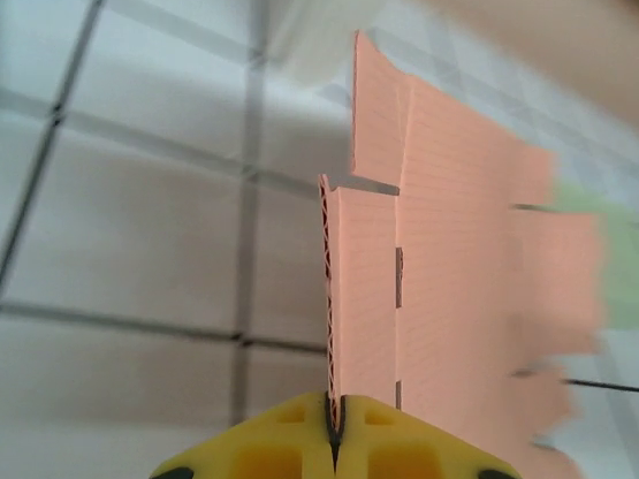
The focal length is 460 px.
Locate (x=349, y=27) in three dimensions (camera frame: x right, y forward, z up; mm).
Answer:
(19, 286, 133)

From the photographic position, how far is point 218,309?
214mm

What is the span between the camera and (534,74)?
0.560 metres

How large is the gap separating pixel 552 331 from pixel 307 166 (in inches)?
7.59

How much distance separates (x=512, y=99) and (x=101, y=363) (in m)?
0.477

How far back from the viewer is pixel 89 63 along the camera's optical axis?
0.245 m

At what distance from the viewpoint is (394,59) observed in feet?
1.336

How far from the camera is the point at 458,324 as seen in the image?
7.97 inches

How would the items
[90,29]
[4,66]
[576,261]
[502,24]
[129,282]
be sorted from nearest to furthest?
1. [129,282]
2. [4,66]
3. [90,29]
4. [576,261]
5. [502,24]

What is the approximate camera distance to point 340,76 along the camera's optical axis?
353 mm

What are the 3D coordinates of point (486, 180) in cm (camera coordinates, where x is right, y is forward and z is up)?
(8.3, 22.4, 2.9)

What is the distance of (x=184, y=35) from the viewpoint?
0.954ft

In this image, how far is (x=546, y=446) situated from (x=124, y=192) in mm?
282

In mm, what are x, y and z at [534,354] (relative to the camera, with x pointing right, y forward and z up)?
(139, 288, -74)

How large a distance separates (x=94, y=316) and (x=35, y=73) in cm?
12.9

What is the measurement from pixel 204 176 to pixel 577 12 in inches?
21.08

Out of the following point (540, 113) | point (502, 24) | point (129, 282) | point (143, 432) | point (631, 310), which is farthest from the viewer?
point (502, 24)

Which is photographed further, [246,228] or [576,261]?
[576,261]

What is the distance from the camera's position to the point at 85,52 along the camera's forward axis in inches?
9.75

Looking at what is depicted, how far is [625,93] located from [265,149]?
62.8 cm

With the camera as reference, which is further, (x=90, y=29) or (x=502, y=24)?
(x=502, y=24)

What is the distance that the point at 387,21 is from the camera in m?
0.435

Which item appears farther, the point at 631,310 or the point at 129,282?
the point at 631,310
